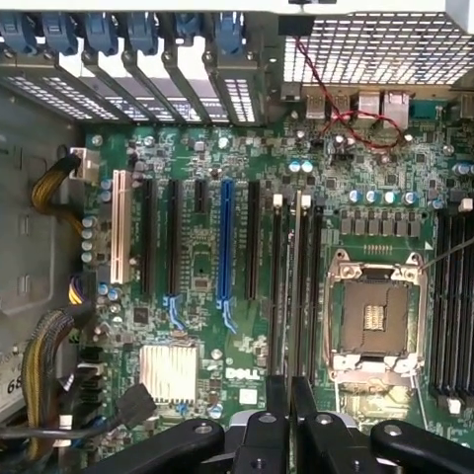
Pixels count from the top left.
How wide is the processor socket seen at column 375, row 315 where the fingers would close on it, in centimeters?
7.8 cm
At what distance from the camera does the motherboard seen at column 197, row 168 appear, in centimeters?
30.4 cm
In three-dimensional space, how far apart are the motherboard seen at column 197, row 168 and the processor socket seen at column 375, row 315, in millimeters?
179 mm
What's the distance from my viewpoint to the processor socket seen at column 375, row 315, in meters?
0.299 m
